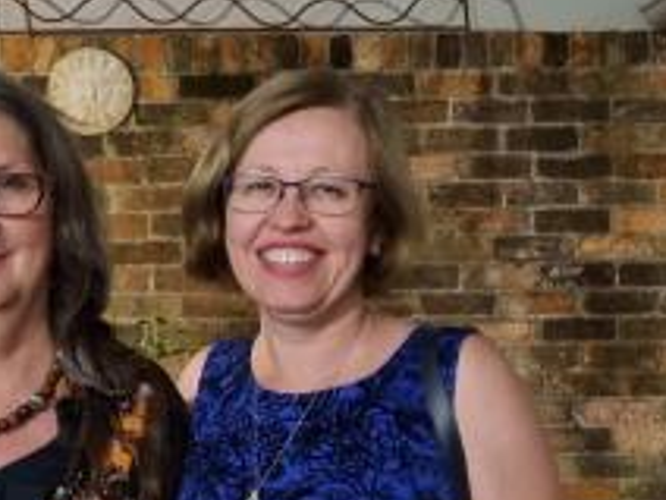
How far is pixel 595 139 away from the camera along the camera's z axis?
4985 millimetres

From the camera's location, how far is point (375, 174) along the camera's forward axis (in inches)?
75.5

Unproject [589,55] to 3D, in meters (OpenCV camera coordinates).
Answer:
(0.71, -0.54, 5.02)

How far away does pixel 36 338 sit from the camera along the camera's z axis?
73.8 inches

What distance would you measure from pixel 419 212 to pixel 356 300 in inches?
4.7

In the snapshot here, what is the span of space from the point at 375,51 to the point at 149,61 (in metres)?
0.63

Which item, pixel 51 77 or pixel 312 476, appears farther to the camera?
pixel 51 77

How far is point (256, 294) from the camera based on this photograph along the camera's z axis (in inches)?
76.1

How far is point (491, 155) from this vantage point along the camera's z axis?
4930 mm

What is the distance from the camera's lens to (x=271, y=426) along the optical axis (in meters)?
1.91

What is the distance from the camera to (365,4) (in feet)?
16.8

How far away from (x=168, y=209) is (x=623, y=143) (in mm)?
1291

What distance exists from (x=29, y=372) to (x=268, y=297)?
276 mm

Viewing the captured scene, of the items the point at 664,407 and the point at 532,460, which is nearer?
the point at 532,460

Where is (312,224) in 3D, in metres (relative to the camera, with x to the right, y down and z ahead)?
(-0.02, -0.03, 1.90)

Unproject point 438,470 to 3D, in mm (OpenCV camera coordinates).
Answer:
(108, 229, 1827)

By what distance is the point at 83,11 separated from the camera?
4.96m

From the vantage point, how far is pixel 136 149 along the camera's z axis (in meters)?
4.75

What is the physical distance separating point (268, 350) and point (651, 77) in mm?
3231

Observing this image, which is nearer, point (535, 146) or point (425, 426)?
point (425, 426)

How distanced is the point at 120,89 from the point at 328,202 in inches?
115
